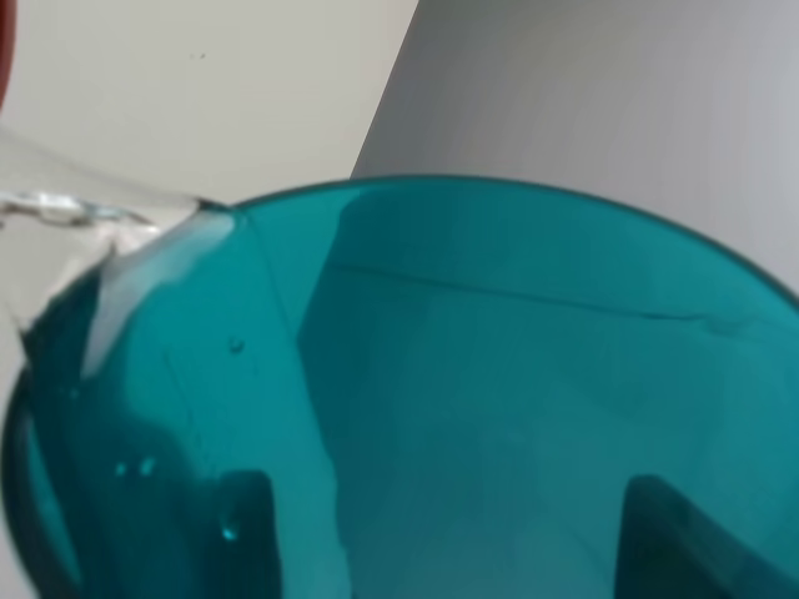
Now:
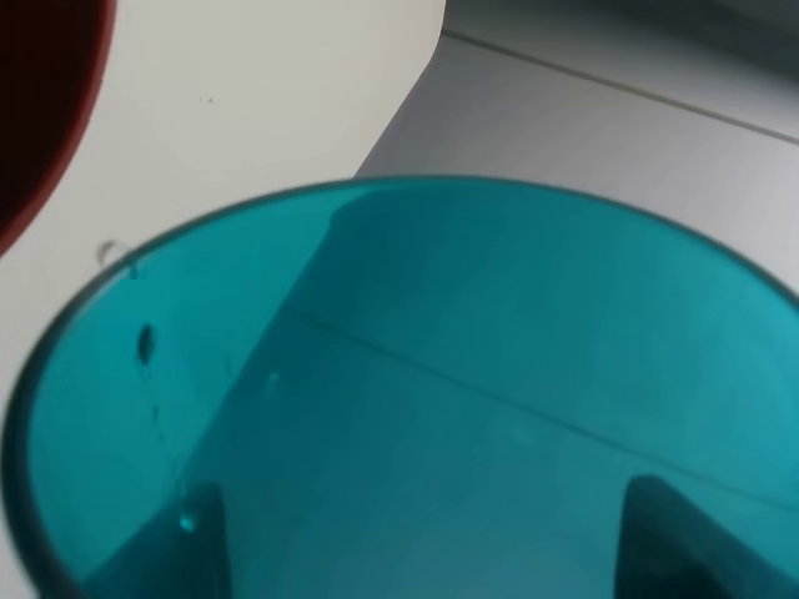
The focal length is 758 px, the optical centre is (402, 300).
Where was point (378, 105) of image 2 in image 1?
[385, 31]
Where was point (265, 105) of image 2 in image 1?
[263, 50]
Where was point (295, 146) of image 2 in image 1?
[305, 89]
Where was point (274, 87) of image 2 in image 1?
[268, 31]
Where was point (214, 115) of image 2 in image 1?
[212, 69]
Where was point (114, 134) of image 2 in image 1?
[113, 105]
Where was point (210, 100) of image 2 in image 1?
[204, 54]
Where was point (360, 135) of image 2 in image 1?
[372, 66]
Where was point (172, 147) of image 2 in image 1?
[177, 110]
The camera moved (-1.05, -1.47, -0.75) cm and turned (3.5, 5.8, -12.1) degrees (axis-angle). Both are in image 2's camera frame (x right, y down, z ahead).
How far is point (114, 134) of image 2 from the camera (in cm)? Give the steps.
Same point in image 1: (113, 105)
Lens distortion: small
Without the rotation = (113, 105) rotated by (-3.5, -5.8, 12.1) degrees = (72, 81)
Parallax in y = 81 - 134 = -53 px
Pixels from centre = 81 - 300 = -219 px
Depth = (focal length · move down - pixels from centre · move ahead) / parallax = (758 · (-1.47) - (-219) · (-0.75)) / (-53) = (-1114.26 - 164.25) / (-53) = -1278.51 / (-53) = 24.1 cm
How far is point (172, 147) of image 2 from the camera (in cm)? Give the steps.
Same point in image 1: (177, 110)
Lens distortion: small
Without the rotation = (177, 110) rotated by (-3.5, -5.8, 12.1) degrees = (137, 101)
Parallax in y = 101 - 147 = -46 px
Pixels from centre = 101 - 300 = -199 px
Depth = (focal length · move down - pixels from centre · move ahead) / parallax = (758 · (-1.47) - (-199) · (-0.75)) / (-46) = (-1114.26 - 149.25) / (-46) = -1263.51 / (-46) = 27.5 cm
